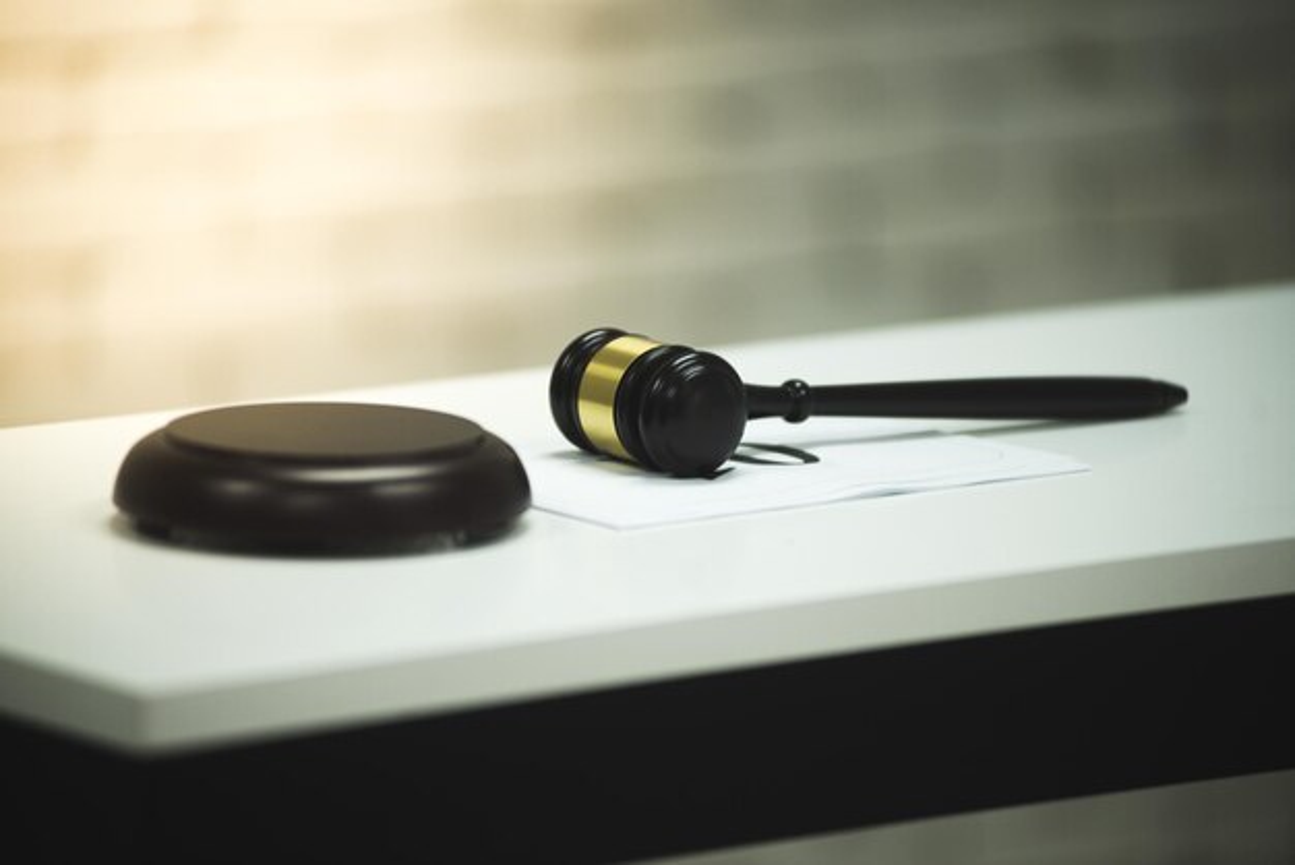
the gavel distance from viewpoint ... 957 mm
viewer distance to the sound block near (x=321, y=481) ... 869 mm
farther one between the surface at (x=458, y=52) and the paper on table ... The surface at (x=458, y=52)
